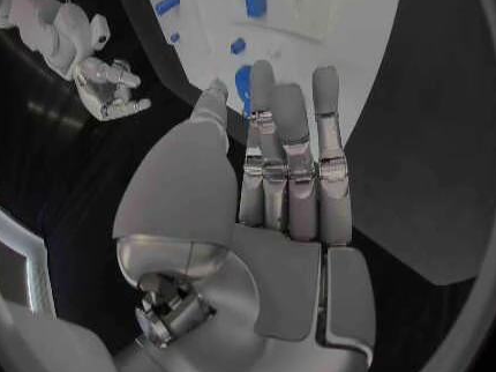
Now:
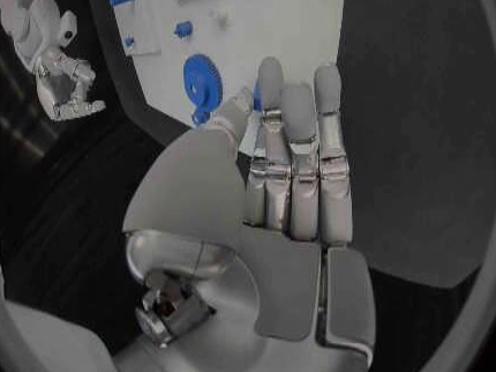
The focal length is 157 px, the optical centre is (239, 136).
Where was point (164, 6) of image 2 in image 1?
[216, 20]
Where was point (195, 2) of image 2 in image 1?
[250, 28]
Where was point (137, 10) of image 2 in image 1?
[183, 13]
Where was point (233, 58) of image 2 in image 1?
[281, 81]
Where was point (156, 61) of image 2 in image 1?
[204, 57]
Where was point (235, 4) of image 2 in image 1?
[289, 43]
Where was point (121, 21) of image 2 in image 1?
[162, 17]
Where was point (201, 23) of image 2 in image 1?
[254, 46]
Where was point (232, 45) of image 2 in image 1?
[282, 72]
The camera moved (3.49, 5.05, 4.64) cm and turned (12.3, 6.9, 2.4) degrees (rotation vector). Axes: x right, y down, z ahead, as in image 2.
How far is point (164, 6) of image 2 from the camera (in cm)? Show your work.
Same point in image 1: (216, 20)
Lens distortion: too large to triangulate
Depth by eye ≈ 15.8 cm
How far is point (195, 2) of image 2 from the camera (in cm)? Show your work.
Same point in image 1: (250, 28)
Lens distortion: too large to triangulate
Depth by eye ≈ 14.2 cm
